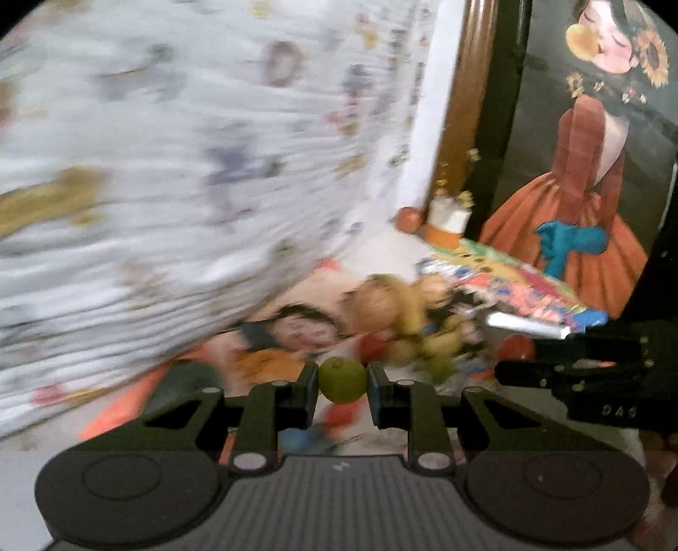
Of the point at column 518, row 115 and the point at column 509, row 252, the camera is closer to the point at column 518, row 115.
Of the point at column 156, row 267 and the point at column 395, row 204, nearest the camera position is the point at column 156, row 267.
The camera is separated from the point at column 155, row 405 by 7.2 in.
